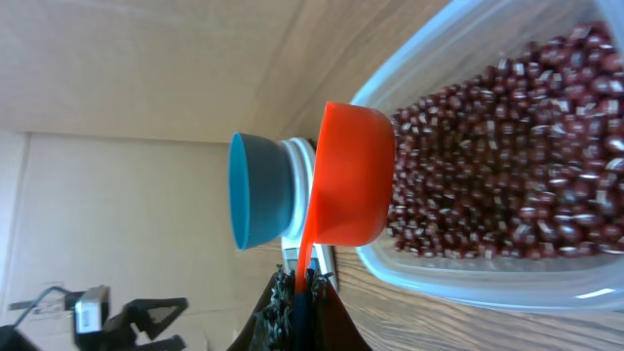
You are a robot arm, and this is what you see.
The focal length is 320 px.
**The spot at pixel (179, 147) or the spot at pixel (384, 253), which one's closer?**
The spot at pixel (384, 253)

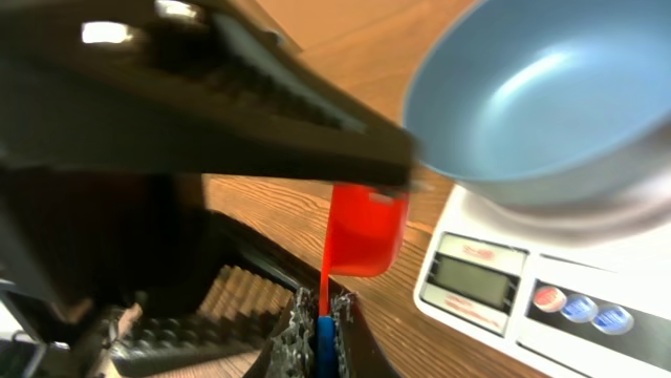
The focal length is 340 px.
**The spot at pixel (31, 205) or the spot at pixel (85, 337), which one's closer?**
The spot at pixel (31, 205)

